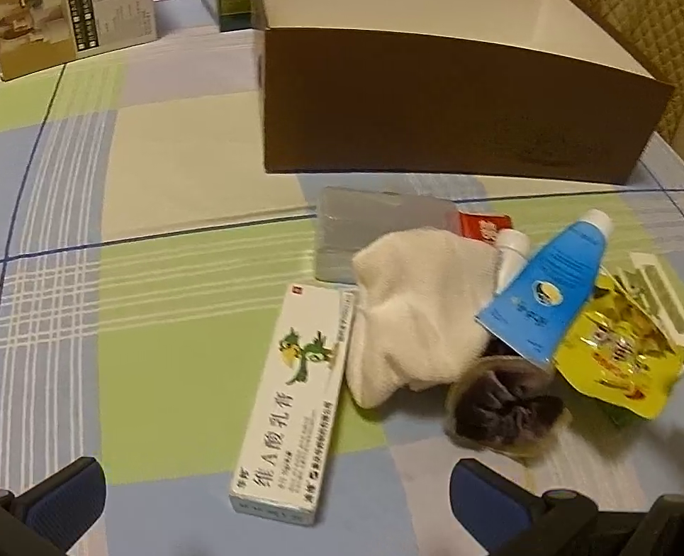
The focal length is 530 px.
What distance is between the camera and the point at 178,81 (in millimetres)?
473

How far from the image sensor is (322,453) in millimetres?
230

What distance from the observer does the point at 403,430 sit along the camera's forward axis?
271mm

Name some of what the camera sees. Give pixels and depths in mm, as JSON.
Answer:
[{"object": "table", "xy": [166, 181], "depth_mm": 378}, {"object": "open box", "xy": [456, 96], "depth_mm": 361}]

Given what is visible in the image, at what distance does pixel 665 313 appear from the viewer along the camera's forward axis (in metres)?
0.313

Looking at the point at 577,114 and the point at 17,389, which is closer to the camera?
the point at 17,389

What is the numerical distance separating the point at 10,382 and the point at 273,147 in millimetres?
240

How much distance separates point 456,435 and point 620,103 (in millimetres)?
304

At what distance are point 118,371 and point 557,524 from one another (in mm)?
253

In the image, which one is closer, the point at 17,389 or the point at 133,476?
the point at 133,476

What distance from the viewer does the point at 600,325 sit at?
27.7cm

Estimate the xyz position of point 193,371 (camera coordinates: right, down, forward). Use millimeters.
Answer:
(-82, 51, 280)

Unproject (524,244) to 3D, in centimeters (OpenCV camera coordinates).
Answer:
(11.6, -2.3, 32.3)

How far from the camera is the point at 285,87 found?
337 mm

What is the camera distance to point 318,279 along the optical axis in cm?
33.1

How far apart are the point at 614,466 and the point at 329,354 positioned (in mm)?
184

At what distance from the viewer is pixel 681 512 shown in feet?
0.252

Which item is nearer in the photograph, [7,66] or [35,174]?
[35,174]
